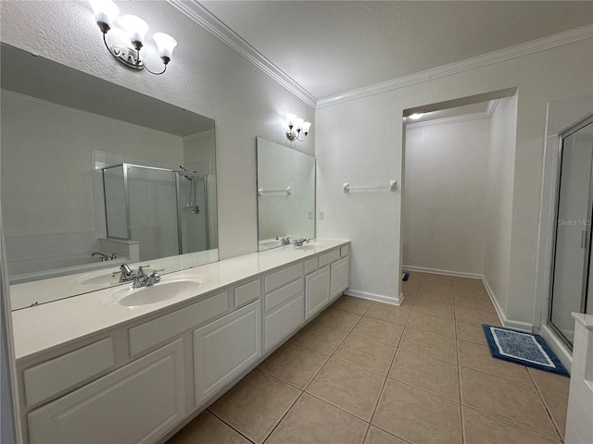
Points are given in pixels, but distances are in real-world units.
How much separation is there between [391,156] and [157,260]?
2.54 meters

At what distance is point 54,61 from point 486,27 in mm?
2892

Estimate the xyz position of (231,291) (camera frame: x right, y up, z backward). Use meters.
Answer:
(-0.39, -0.42, -1.40)

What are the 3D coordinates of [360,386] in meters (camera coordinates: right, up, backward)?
(0.44, -1.12, -1.59)

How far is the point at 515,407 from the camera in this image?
4.64 feet

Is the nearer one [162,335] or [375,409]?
[162,335]

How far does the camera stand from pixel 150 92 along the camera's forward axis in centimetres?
149

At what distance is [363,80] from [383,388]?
9.58 ft

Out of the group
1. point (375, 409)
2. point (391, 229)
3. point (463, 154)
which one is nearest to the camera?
point (375, 409)

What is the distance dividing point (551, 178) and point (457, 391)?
1.96 m

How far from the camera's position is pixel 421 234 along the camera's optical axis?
166 inches

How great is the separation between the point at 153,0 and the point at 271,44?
907 mm

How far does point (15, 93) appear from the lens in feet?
3.43

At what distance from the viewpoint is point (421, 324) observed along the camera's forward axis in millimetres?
2383

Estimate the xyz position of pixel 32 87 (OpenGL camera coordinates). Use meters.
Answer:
(-1.22, 0.63, -1.09)

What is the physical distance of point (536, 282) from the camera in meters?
2.15

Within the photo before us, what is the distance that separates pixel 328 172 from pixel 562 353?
2682 mm

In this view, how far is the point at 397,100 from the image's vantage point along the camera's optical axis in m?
2.65

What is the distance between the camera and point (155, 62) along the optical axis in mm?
1505

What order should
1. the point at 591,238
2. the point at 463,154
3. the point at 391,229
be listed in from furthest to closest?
the point at 463,154 > the point at 391,229 > the point at 591,238

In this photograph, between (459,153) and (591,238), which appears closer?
(591,238)

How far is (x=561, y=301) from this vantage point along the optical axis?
203 centimetres

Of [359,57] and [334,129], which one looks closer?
[359,57]
